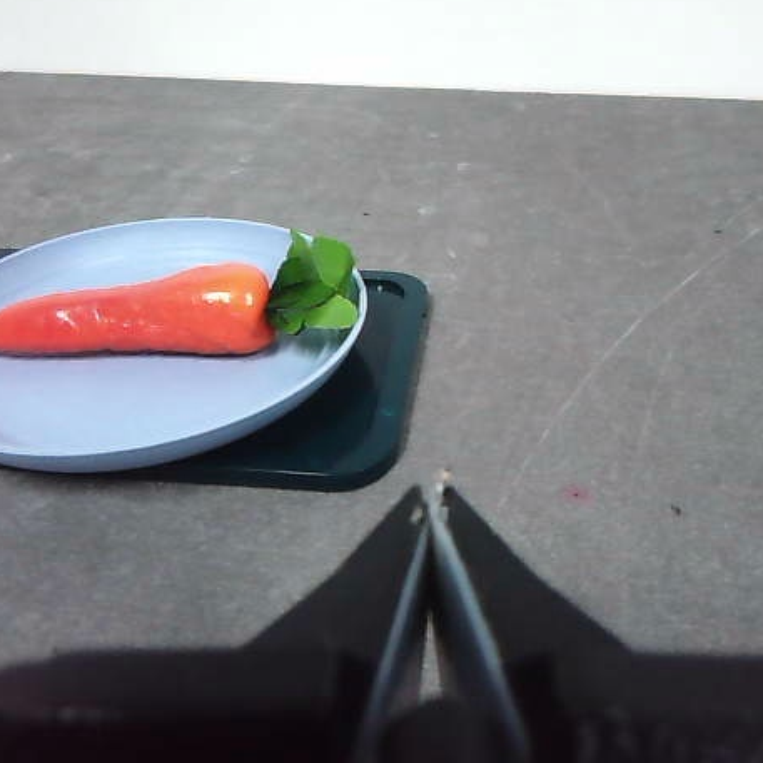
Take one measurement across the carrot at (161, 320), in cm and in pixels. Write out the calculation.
True span ≈ 15.3 cm
Edge pixels: (24, 355), (351, 273)
Span in the image = √((351 - 24)² + (355 - 273)²) = 337 px
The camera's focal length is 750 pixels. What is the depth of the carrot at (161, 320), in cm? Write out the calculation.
Distance from the camera = focal length × true span / span in the image = 750 × 15.3 / 337 = 34.1 cm
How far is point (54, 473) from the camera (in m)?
0.30
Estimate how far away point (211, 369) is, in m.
0.34
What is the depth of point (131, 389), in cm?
33.2
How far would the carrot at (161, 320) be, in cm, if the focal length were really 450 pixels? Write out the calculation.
Distance from the camera = focal length × true span / span in the image = 450 × 15.3 / 337 = 20.4 cm
